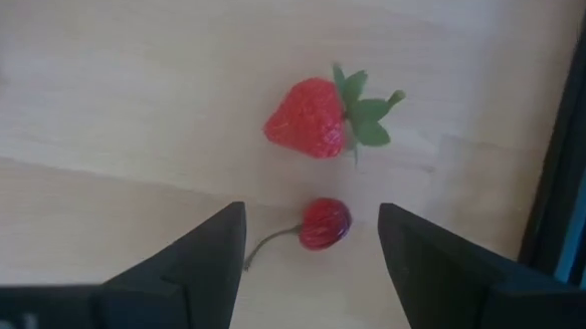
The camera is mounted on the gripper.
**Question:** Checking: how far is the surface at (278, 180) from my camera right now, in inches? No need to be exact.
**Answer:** About 6 in.

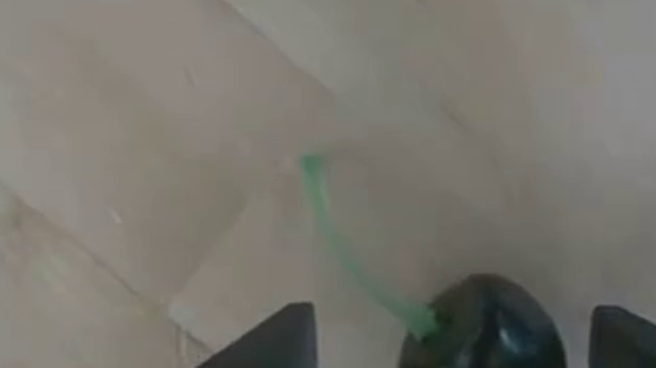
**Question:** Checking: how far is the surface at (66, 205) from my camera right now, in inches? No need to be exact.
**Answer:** About 5 in.

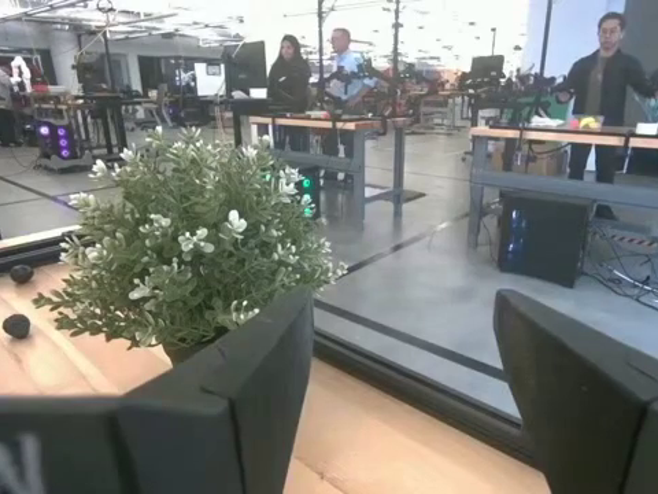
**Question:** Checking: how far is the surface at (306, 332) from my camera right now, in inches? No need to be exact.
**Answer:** About 4 in.

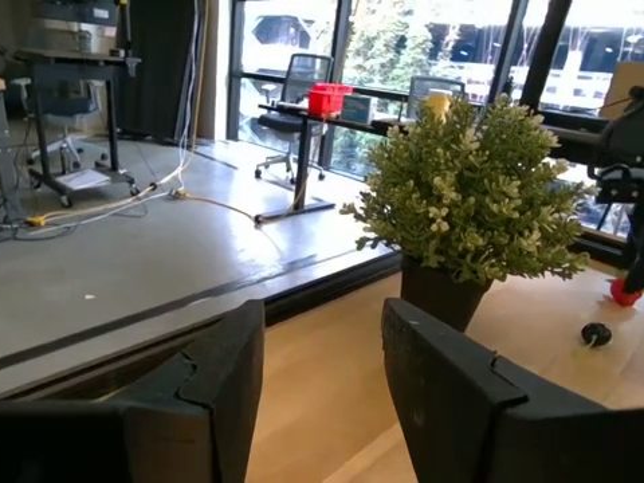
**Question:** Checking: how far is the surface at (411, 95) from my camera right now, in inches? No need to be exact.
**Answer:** About 115 in.

